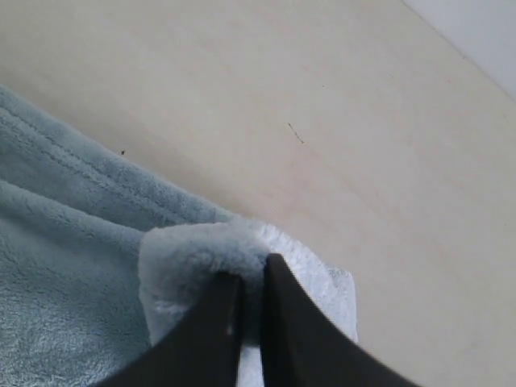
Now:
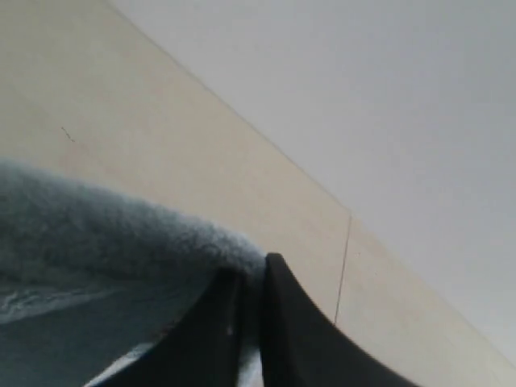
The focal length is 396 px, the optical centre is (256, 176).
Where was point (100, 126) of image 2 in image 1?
[334, 112]
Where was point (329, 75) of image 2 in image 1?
out of view
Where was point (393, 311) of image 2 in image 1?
out of view
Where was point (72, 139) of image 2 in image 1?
[301, 133]
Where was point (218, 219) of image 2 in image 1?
[492, 255]
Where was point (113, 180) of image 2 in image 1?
[352, 191]
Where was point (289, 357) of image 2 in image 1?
on the gripper
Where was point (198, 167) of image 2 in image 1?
[459, 171]
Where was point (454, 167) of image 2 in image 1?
out of view
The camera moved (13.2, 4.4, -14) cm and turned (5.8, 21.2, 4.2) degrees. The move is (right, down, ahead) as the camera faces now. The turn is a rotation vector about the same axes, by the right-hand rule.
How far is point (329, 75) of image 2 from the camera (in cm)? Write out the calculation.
Same point in image 1: out of view, so can't triangulate
Estimated depth ≈ 58.1 cm
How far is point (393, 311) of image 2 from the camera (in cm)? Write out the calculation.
Same point in image 1: out of view, so can't triangulate
Estimated depth ≈ 71.7 cm
